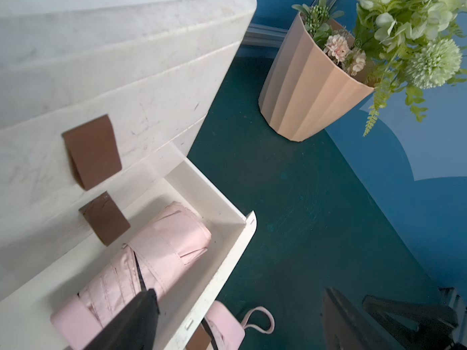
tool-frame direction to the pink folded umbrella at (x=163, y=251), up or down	down
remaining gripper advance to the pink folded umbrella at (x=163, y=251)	10.0 cm
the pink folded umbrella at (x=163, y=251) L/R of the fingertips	left
